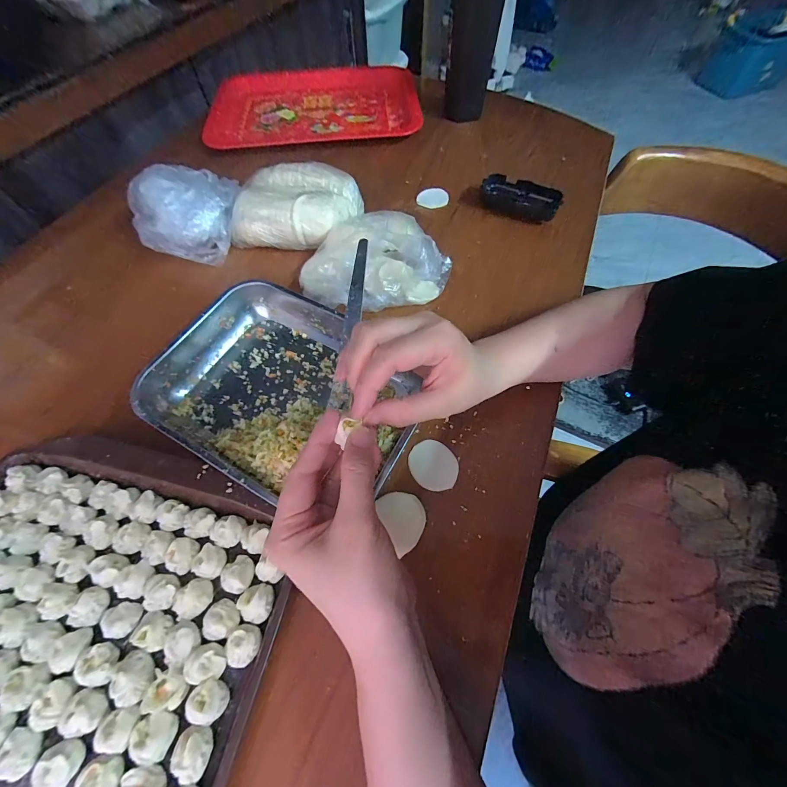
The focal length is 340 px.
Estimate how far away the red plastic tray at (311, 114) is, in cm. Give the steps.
Endpoints: (206, 117), (419, 101)
Actual size: about 39.7 cm
Size in the image = sqrt((419 - 206)^2 + (117 - 101)^2) = 214 px
Distance from the camera = focal length * actual size / size in the image = 340 * 39.7 / 214 = 63.1 cm
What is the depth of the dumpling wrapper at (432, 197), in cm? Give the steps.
Endpoints: (415, 198), (449, 198)
Actual size: about 5.0 cm
Size in the image = 449 - 415 = 34 px
Distance from the camera = focal length * actual size / size in the image = 340 * 5.0 / 34 = 50.0 cm
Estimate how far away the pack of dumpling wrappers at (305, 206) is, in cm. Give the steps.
Endpoints: (233, 206), (364, 206)
Actual size: about 17.5 cm
Size in the image = 364 - 233 = 131 px
Distance from the camera = focal length * actual size / size in the image = 340 * 17.5 / 131 = 45.4 cm
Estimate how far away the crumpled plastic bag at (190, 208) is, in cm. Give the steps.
Endpoints: (127, 202), (231, 220)
Actual size: about 13.7 cm
Size in the image = sqrt((231 - 127)^2 + (220 - 202)^2) = 106 px
Distance from the camera = focal length * actual size / size in the image = 340 * 13.7 / 106 = 43.9 cm
